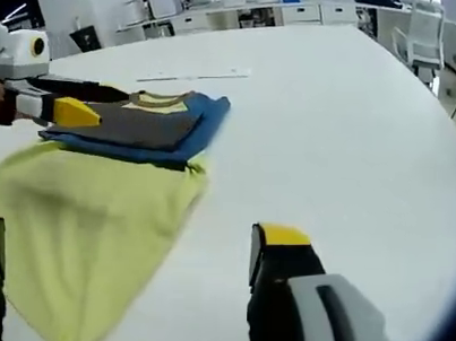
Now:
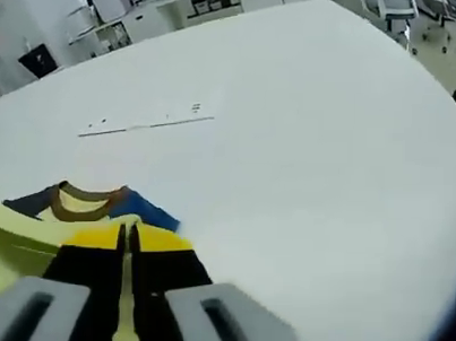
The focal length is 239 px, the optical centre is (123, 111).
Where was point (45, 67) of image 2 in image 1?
[90, 46]
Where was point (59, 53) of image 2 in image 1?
[105, 37]
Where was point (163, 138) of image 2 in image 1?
[207, 83]
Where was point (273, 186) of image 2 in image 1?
[283, 108]
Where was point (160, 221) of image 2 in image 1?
[205, 115]
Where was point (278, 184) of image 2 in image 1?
[286, 107]
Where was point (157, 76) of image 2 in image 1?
[204, 53]
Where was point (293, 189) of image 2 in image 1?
[296, 110]
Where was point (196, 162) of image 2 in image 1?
[231, 94]
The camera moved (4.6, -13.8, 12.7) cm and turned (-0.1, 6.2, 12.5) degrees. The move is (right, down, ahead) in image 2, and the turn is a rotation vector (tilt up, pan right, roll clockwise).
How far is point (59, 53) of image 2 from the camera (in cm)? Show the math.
In image 1: (105, 37)
Lens distortion: small
Without the rotation = (105, 37) rotated by (0.1, -6.2, -12.5) degrees = (63, 44)
Parallax in y = 44 - 53 = -9 px, too small to triangulate
Depth ≈ 278.6 cm
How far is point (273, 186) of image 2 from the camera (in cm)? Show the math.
In image 1: (283, 108)
Lens distortion: too large to triangulate
Depth ≈ 21.1 cm
